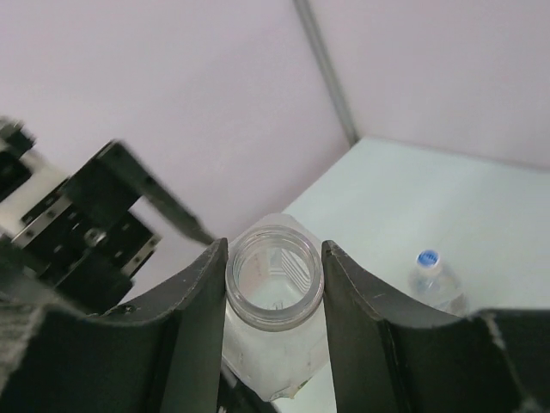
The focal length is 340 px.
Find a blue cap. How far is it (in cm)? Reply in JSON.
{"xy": [428, 257], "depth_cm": 43.9}
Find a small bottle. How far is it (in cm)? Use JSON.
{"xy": [436, 287], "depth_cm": 44.5}
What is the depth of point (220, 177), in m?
0.912
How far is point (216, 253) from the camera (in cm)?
12.3
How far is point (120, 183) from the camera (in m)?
0.278
